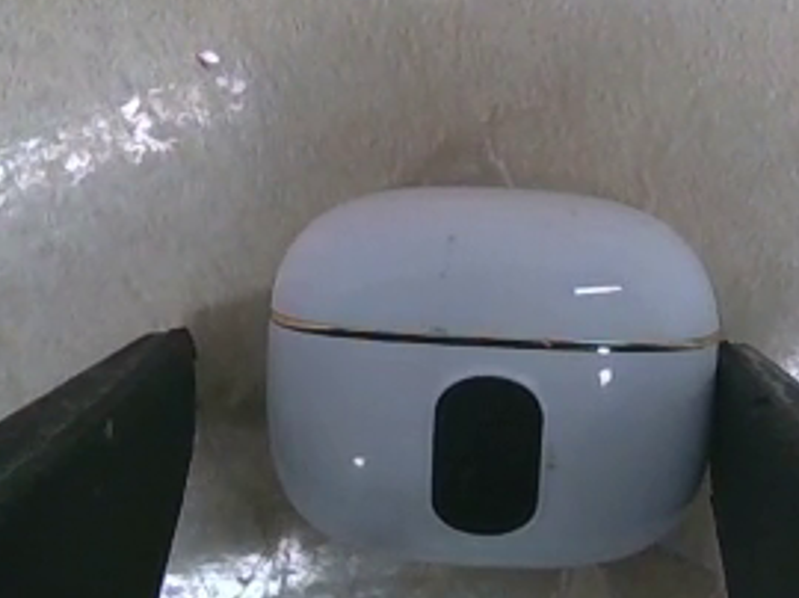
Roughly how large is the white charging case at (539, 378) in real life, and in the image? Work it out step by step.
Actual size ≈ 5.1 cm
Edge pixels: (271, 368), (712, 386)
Apparent size = √((712 - 271)² + (386 - 368)²) = 441 px
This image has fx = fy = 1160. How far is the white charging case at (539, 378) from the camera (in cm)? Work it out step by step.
Distance = focal length · actual size / apparent size = 1160 · 5.1 / 441 = 13.4 cm
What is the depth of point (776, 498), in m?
0.109
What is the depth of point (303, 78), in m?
0.149
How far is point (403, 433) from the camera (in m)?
0.130
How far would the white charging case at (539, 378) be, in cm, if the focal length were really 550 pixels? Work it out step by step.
Distance = focal length · actual size / apparent size = 550 · 5.1 / 441 = 6.4 cm
